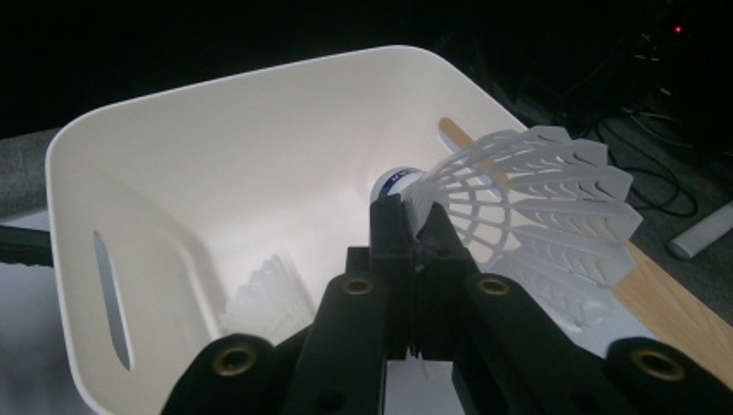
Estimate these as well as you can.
**Which is further into the scene, the open white bin at [199, 156] or the surface at [702, 282]?**
the surface at [702, 282]

**Do you think the surface at [540, 99] or the surface at [187, 322] is closer to the camera?**
the surface at [187, 322]

**Depth of the surface at [299, 51] from the viewer?**
1248mm

**Does the surface at [206, 161] fall at a range of less than 200mm from the camera?**
no

**Camera-to-surface at [460, 137] range?**
295mm

**How far away from the viewer does the surface at [175, 142] sit?**
249mm

**If you stretched a string from the surface at [299, 51] straight to the surface at [175, 142], how long would it be?**
1111mm

**Measure the open white bin at [199, 156] to the surface at [702, 282], straight line.**
1444mm

